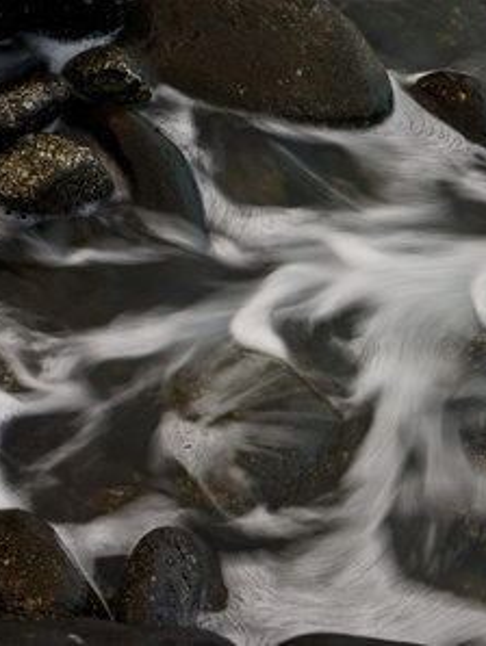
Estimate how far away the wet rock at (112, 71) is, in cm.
442.6
